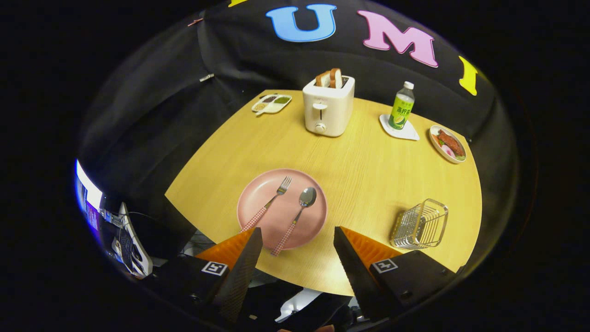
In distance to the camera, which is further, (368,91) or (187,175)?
(368,91)

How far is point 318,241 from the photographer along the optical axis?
278 mm

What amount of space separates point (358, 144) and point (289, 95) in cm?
48.7

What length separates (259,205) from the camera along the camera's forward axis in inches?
13.36

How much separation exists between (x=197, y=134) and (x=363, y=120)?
38.67 inches

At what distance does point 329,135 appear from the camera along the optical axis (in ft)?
1.476

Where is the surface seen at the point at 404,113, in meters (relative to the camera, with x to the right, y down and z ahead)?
(0.335, -0.213, 0.355)

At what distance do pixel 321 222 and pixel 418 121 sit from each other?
0.624 m

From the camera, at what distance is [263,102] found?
2.190 ft

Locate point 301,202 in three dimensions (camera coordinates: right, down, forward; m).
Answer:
(0.007, 0.078, 0.331)

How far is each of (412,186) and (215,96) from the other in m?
1.202

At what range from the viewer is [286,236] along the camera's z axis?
28.3cm

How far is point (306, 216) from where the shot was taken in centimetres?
31.0

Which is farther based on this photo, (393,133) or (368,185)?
(393,133)

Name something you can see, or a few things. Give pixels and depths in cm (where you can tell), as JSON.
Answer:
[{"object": "wire cutlery holder", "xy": [420, 224]}, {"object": "spoon", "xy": [297, 214], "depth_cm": 31.6}, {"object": "small divided dish", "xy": [272, 103], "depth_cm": 64.5}, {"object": "green bottle", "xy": [402, 107], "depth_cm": 34.3}, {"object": "pink plate", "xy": [267, 186], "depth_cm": 36.6}, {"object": "white toaster", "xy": [327, 108], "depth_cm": 36.1}]

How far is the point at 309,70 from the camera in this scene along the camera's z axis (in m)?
0.606

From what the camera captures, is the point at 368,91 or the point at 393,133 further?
the point at 368,91

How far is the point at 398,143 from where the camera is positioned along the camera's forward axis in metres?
0.399
